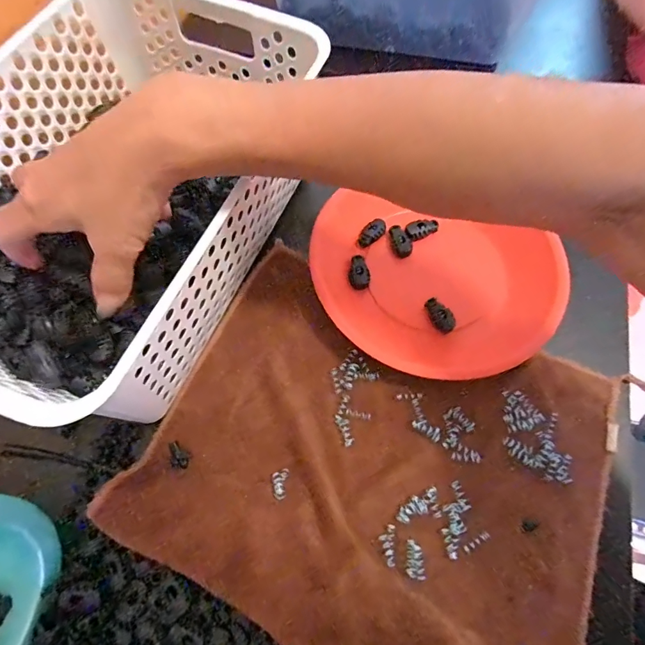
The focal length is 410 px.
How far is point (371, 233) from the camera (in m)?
0.348
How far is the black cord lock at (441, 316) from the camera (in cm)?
32.1
